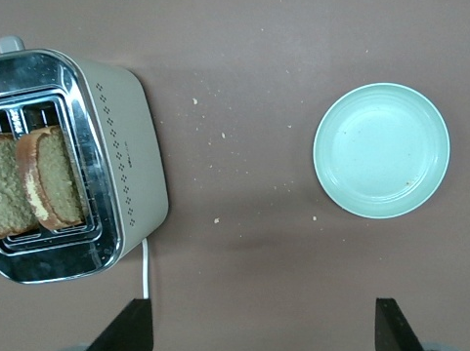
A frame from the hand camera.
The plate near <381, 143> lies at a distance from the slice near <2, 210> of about 18 in.
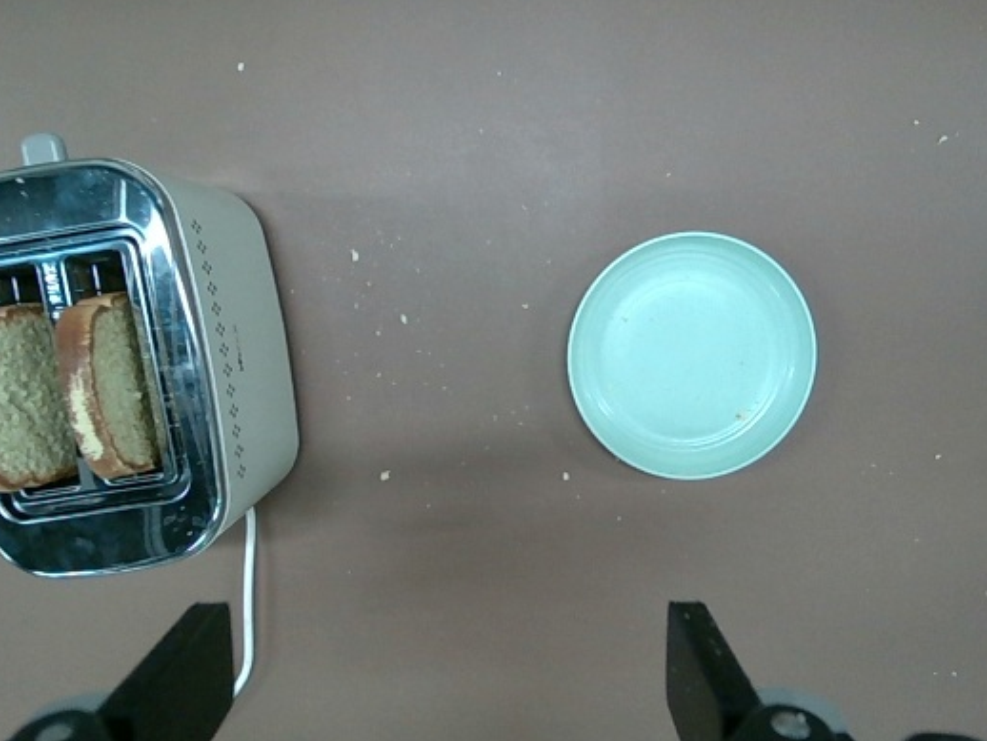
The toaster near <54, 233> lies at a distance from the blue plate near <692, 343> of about 18 in.
